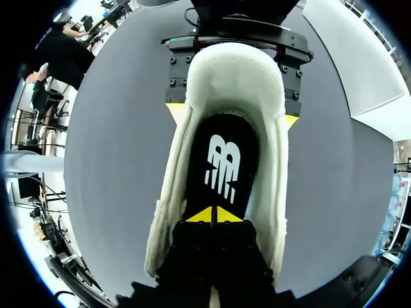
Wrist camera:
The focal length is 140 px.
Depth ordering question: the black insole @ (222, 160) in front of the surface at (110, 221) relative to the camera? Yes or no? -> Yes.
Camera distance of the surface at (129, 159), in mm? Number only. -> 168
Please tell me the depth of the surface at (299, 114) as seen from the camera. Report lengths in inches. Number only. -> 3.6
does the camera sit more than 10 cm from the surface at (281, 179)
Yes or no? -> No.
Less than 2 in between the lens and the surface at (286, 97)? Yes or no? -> No.
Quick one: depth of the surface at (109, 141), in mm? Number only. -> 175
